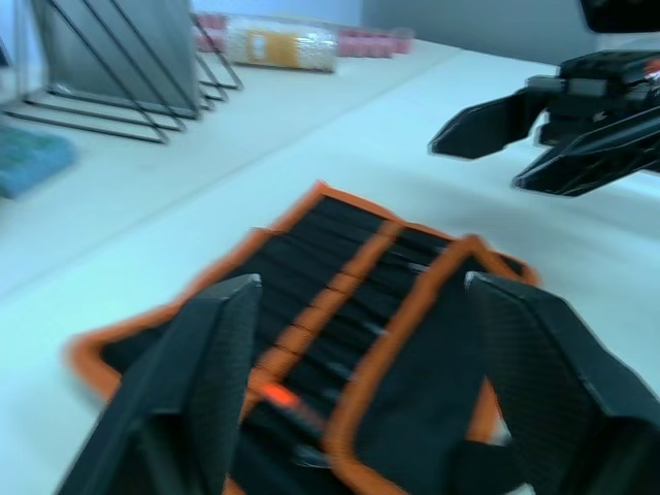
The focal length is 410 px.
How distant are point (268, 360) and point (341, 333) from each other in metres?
0.04

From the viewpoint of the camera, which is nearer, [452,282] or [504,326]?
[504,326]

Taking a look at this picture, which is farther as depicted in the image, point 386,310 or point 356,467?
point 386,310

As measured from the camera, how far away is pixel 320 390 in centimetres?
18.1

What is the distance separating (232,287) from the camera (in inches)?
3.36

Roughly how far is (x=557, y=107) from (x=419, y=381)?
0.17 meters

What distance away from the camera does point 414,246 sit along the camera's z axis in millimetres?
259

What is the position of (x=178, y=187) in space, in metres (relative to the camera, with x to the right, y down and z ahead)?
(-0.119, -0.046, 0.321)

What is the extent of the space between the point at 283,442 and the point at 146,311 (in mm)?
106

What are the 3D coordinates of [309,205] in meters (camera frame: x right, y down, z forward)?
(-0.014, -0.029, 0.294)

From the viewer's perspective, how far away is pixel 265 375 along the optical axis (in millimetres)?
185

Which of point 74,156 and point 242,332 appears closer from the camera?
point 242,332

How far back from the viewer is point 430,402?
0.585ft

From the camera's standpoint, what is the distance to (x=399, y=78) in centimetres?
54.6

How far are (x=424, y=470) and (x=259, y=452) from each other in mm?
64

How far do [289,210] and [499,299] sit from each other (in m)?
0.22

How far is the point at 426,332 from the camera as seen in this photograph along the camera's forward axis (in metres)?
0.21

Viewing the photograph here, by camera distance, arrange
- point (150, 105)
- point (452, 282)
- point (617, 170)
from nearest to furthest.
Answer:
point (617, 170), point (452, 282), point (150, 105)

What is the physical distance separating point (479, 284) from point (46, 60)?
20.57 inches

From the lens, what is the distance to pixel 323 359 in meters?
0.19

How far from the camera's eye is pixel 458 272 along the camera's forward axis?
0.24m

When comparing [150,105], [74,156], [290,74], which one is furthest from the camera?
[290,74]

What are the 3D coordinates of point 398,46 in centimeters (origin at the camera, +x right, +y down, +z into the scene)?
(10.9, -31.3, 63.9)
